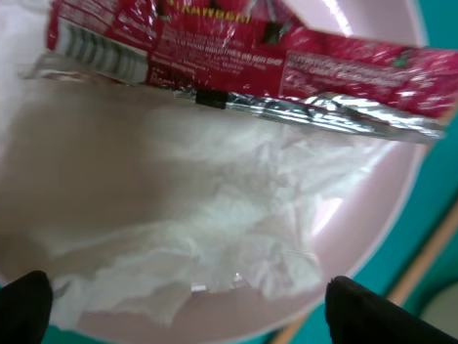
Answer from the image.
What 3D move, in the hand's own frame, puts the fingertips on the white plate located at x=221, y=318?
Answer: right: 1.6 cm, down: 5.7 cm, forward: 3.7 cm
